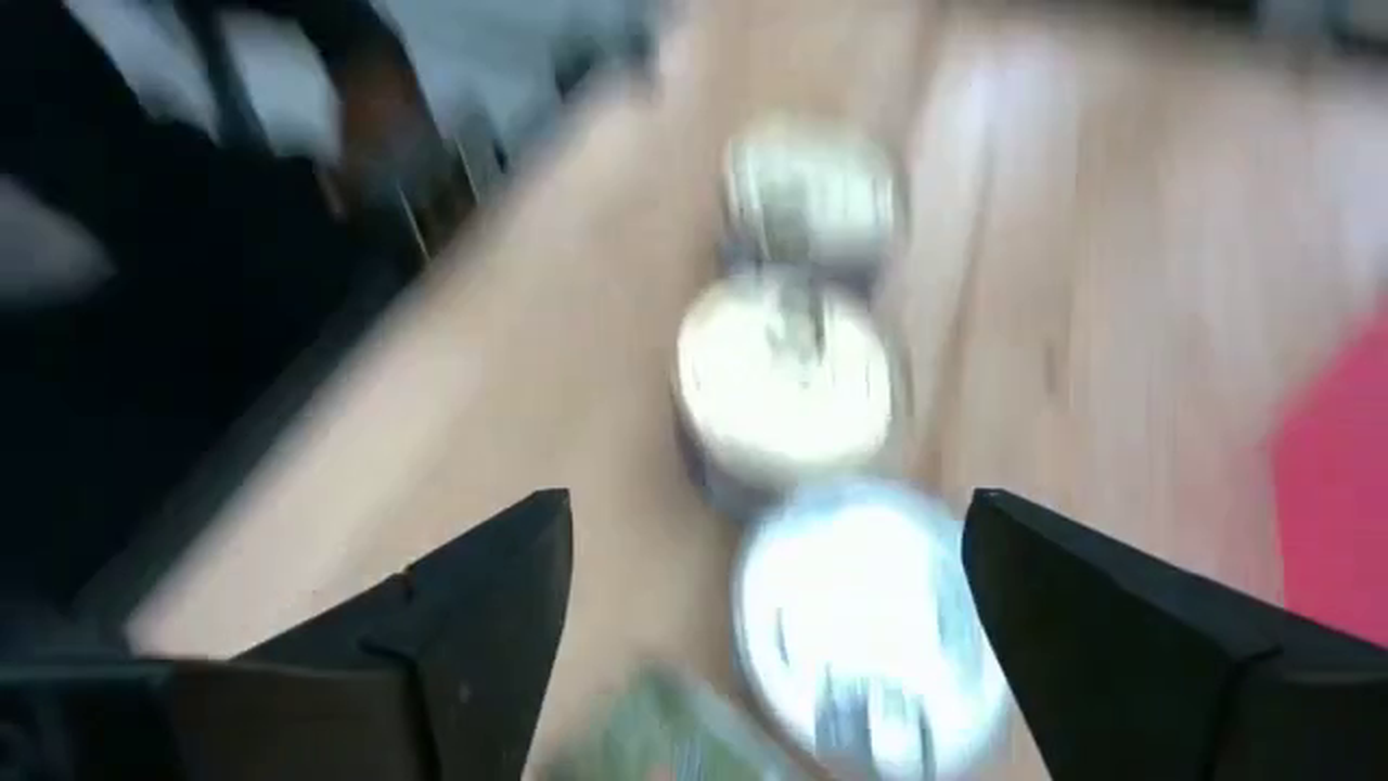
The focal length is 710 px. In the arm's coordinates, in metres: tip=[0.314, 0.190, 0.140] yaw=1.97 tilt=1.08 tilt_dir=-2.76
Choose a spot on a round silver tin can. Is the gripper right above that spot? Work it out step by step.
Round silver tin can: at (864, 654)
Where the gripper would land: (714, 748)
Gap right in the image ≈ 0.041 m
Gap up in the image ≈ 0.017 m
Image right, in the arm's axes = (cos(yaw), sin(yaw)) = (cos(1.97), sin(1.97)) = (-0.389, 0.921)
Image up, in the arm's axes = (-sin(yaw), cos(yaw)) = (-0.921, -0.389)
Move = gap right * image right + gap up * image up = 0.041 * (-0.389, 0.921) + 0.017 * (-0.921, -0.389) = (-0.032, 0.031) m
Target = tip + move = (0.314, 0.190) + (-0.032, 0.031) = (0.282, 0.221) m
Length of the move = sqrt((-0.032)^2 + 0.031^2) = 0.045 m
Lined up (within 0.02 m)? 0.045 >= 0.02, so no
